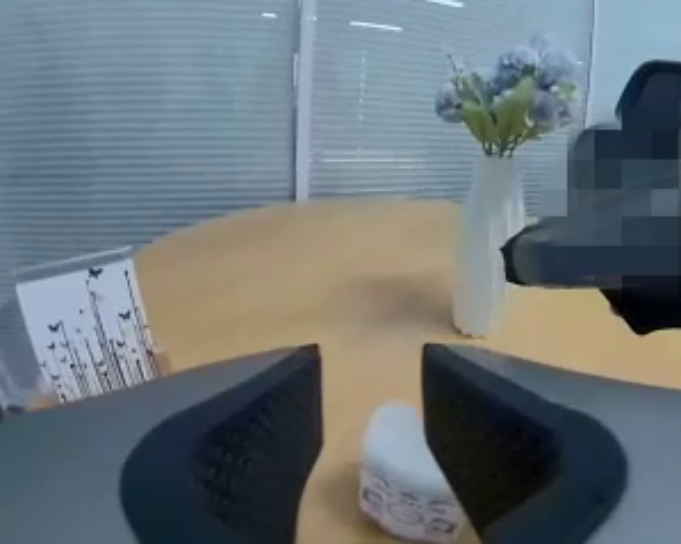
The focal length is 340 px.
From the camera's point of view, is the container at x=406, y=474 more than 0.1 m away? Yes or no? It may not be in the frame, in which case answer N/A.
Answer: Yes
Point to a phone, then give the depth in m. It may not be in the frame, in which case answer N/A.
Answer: N/A
